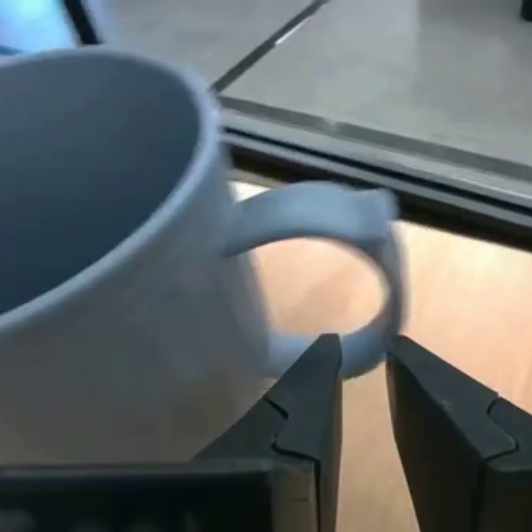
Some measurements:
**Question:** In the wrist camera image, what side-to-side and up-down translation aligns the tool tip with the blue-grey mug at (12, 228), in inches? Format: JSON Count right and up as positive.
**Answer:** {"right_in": -3.8, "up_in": 0.8}

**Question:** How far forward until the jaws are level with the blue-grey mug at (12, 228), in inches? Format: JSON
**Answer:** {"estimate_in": 1.4}

